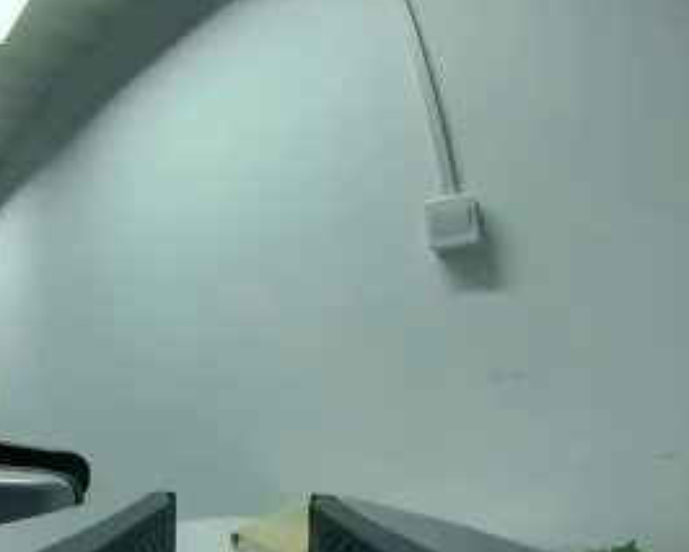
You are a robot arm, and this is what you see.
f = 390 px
Question: Does the camera see point column 286, row 112 at a greater distance than point column 81, row 449?
A. No B. Yes
Answer: A

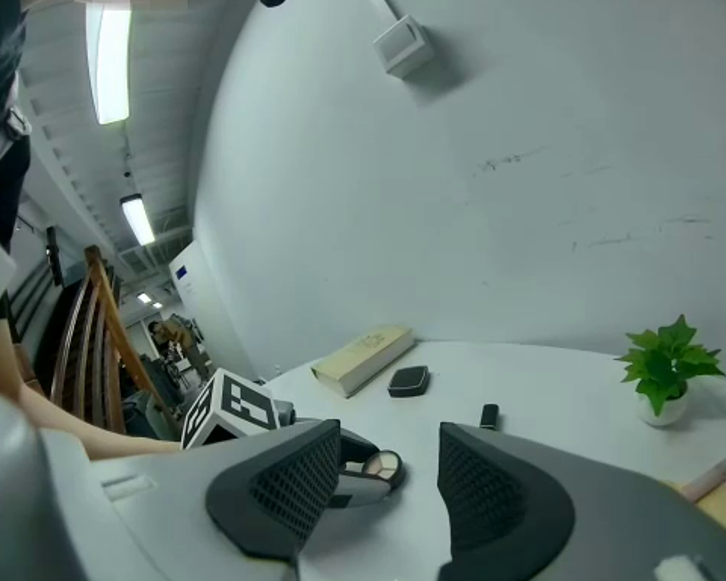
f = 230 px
Question: Does the camera see point column 398, row 450 at a greater distance than point column 315, row 170?
A. Yes B. No
Answer: B

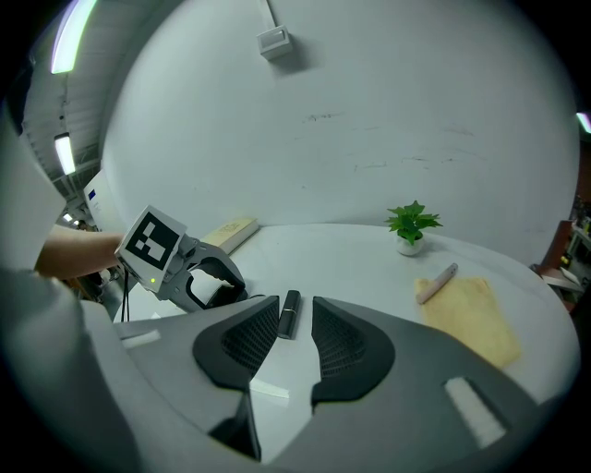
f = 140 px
Question: Does the camera see point column 386, row 225 at a greater distance than point column 183, row 186?
A. No B. Yes
Answer: A

